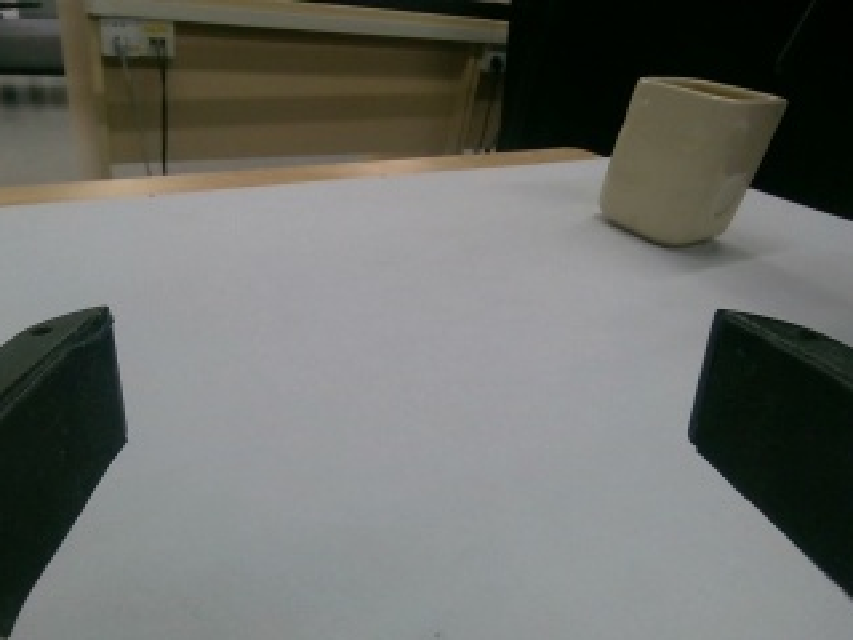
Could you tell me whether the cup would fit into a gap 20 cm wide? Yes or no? Yes.
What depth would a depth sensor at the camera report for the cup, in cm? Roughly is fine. Roughly 39 cm.
